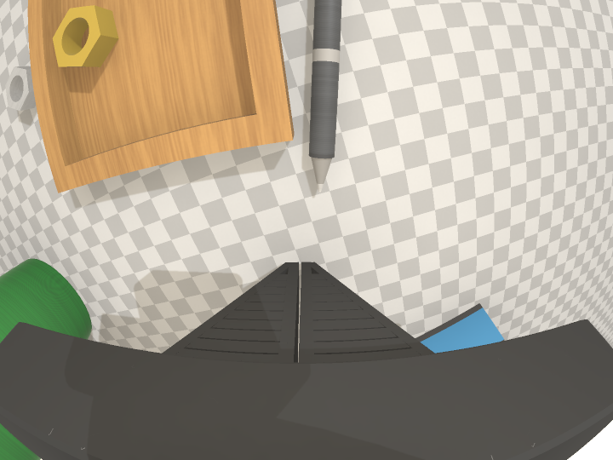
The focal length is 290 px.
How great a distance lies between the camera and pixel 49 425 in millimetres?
25

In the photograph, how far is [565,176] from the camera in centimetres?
8.7

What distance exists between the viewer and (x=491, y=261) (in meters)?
0.104

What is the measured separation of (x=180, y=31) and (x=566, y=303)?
0.221 m

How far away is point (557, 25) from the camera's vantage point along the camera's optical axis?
6.1 centimetres

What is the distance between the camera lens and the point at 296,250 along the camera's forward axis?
3.95 inches

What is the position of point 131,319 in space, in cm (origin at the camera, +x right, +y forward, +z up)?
(-8.2, 11.6, -4.2)

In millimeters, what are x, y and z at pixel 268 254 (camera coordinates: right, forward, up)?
(-13, 101, -8)

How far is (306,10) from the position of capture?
0.219ft

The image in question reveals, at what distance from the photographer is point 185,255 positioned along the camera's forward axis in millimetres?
101

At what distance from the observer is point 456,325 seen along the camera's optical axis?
0.370 feet

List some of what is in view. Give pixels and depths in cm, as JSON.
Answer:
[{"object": "tray", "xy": [159, 86], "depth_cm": 7.2}, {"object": "nut", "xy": [18, 87], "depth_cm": 6.4}]
